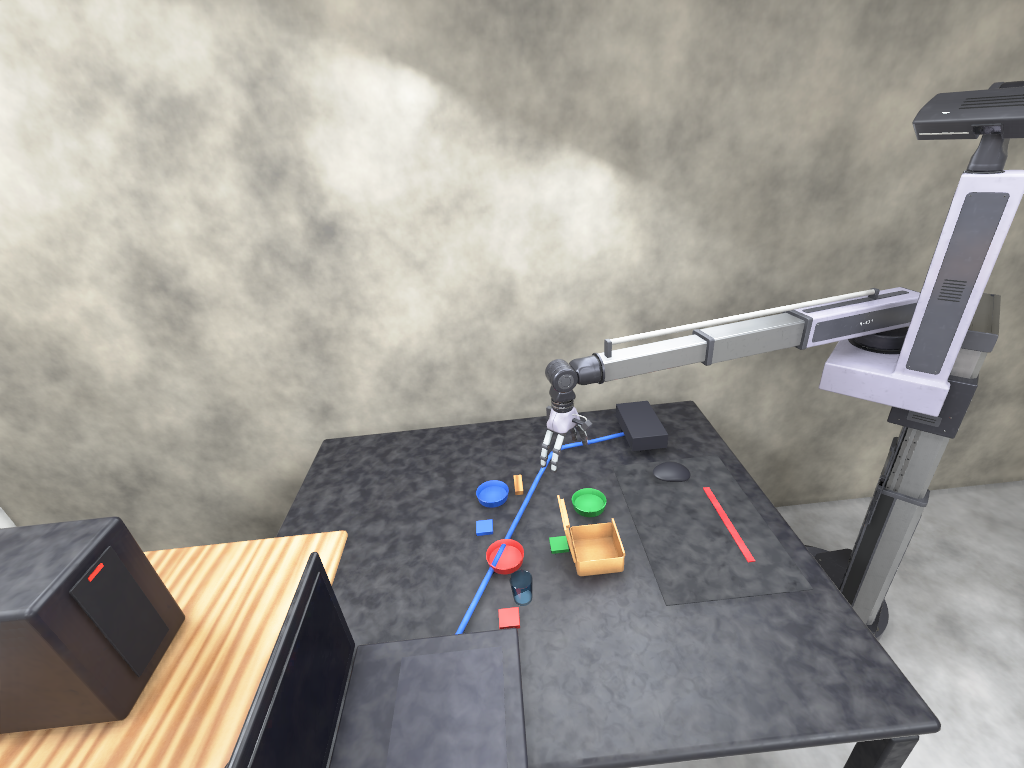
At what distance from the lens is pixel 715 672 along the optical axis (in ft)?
3.476

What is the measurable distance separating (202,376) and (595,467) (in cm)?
158.5

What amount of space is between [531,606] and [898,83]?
2000 millimetres

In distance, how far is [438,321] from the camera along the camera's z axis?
184.9 cm

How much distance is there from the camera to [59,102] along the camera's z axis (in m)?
1.440

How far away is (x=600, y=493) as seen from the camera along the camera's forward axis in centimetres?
155.2

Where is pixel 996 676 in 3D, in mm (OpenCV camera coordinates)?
(1704, 1029, 1671)

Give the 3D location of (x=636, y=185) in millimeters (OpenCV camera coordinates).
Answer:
(433, -690, 1652)

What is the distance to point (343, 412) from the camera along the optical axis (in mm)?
2020

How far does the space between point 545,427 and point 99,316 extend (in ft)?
5.679

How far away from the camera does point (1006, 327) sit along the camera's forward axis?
6.608 feet

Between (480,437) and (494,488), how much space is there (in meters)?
0.330

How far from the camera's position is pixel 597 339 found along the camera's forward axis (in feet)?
6.321

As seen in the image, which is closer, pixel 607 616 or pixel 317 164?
pixel 607 616

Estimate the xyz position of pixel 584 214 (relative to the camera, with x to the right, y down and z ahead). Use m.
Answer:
(0.258, -0.603, 1.689)

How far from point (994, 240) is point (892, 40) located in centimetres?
87.8

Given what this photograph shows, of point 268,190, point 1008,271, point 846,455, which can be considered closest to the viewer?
point 268,190

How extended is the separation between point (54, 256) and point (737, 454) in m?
2.840

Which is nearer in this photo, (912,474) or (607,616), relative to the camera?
(607,616)

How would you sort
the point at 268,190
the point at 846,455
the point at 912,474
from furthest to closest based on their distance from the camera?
the point at 846,455, the point at 268,190, the point at 912,474

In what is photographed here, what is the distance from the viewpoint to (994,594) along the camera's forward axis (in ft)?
6.345

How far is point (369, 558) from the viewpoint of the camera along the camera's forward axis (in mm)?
1430

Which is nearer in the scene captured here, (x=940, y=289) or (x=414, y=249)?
(x=940, y=289)
